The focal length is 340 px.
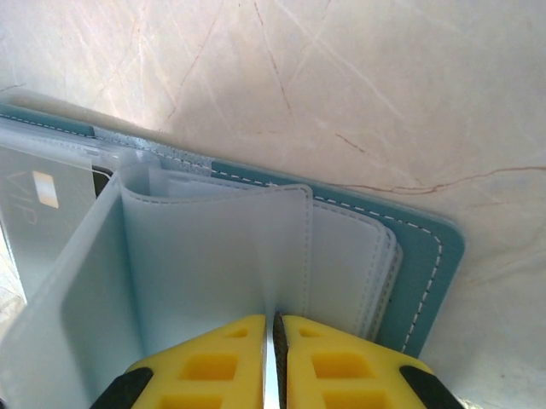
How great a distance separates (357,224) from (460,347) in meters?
0.038

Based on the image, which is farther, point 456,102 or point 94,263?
point 94,263

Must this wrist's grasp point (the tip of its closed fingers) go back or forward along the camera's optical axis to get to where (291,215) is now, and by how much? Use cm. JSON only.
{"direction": "back", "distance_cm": 1.7}

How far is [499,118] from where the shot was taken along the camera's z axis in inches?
2.23

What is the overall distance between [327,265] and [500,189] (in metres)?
0.037

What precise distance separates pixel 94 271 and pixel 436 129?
80 millimetres

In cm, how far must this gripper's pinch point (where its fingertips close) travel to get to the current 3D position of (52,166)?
8.0

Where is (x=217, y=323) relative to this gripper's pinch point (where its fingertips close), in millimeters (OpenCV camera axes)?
(-16, -2, 2)

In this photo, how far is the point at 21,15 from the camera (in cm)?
9.9

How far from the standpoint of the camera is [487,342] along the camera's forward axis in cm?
7.2

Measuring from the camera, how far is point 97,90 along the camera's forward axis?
0.096 metres

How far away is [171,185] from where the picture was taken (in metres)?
0.084

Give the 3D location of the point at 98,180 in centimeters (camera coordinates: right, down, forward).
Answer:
(-4.7, -0.7, 9.2)

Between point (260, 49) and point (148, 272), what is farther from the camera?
point (148, 272)

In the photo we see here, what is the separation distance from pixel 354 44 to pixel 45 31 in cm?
9.1

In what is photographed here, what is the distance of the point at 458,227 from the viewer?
0.066m

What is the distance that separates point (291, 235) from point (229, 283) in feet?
0.074

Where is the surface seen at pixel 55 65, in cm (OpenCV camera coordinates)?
(-6.4, -4.2, 10.0)

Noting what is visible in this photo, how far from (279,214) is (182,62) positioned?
0.043 meters

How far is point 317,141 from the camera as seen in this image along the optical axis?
73 mm

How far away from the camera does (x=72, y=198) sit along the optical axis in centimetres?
9.8

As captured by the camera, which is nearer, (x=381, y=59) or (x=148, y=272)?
(x=381, y=59)

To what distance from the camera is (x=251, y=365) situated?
6.4cm

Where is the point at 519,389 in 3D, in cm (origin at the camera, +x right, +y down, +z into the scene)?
(5.5, 4.0, 7.3)

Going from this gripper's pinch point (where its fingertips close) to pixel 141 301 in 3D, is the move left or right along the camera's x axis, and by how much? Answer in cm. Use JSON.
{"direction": "left", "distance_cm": 3.9}
